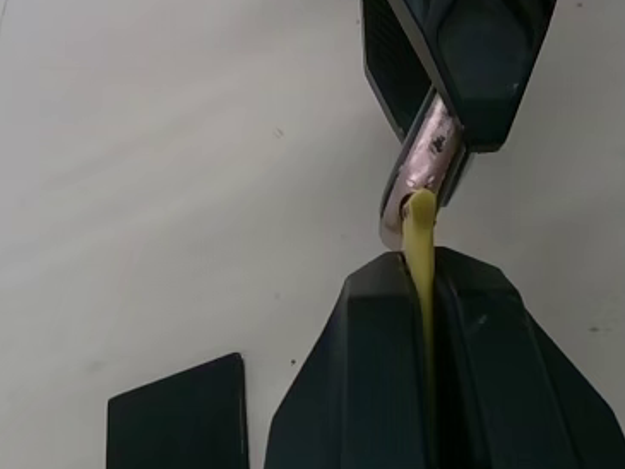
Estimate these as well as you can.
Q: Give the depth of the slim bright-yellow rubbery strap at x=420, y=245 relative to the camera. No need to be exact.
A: About 3 in.
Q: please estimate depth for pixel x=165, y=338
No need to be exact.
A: About 10 in.
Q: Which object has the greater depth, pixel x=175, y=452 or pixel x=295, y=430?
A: Pixel x=175, y=452.
